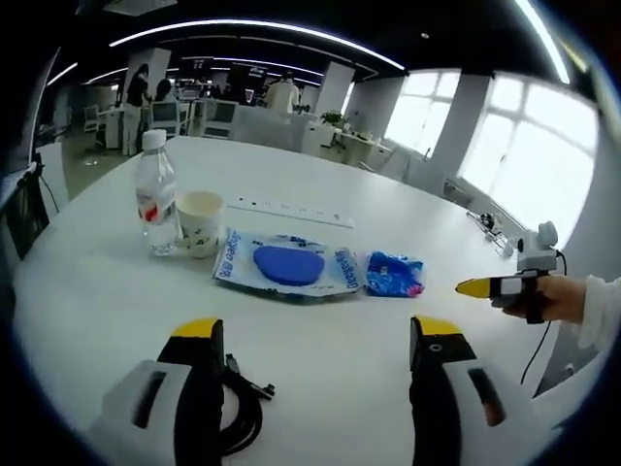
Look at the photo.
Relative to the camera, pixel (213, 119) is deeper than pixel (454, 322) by 1783 millimeters.
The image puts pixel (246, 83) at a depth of 2401 millimeters.
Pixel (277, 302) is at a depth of 254 millimeters.
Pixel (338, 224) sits 468 millimeters from the camera.
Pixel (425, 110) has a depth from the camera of 2842 millimeters.
